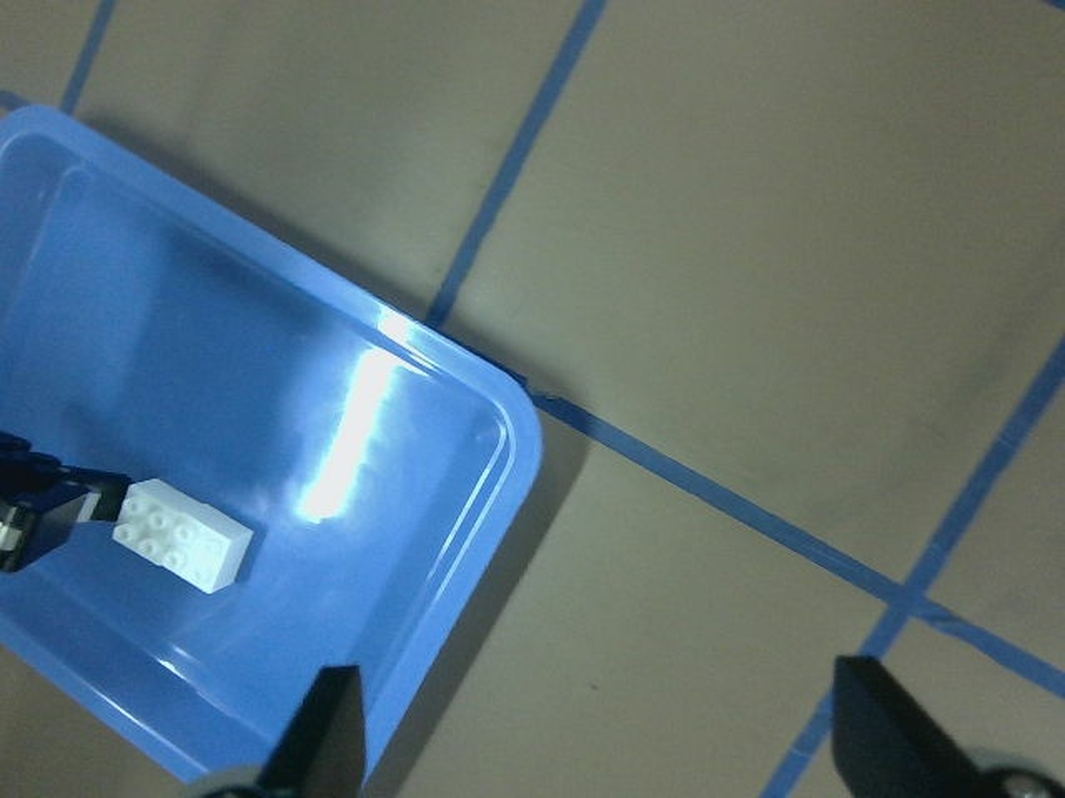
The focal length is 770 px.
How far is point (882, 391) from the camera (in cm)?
32.4
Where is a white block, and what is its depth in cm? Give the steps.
Position in the image: (178, 532)
Edges: (123, 502), (238, 566)
Apparent span = √((238 - 123)² + (566 - 502)²) = 132 px
Real span ≈ 6.6 cm
Distance from the camera = focal length · real span / apparent span = 770 · 6.6 / 132 = 38.5 cm
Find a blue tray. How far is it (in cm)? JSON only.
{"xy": [183, 349], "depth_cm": 40.4}
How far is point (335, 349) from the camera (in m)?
0.383
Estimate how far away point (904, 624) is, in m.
0.329
